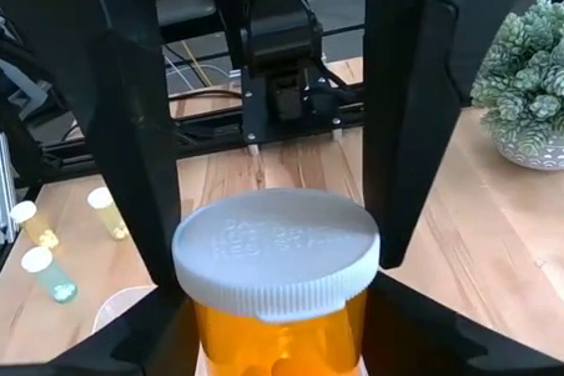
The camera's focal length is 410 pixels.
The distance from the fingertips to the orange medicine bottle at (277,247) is 30mm.
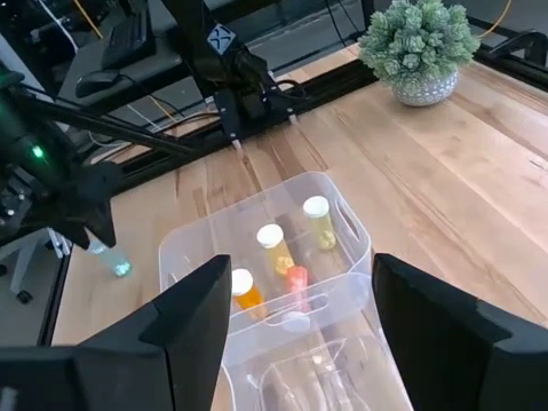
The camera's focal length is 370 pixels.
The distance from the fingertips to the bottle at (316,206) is 278mm.
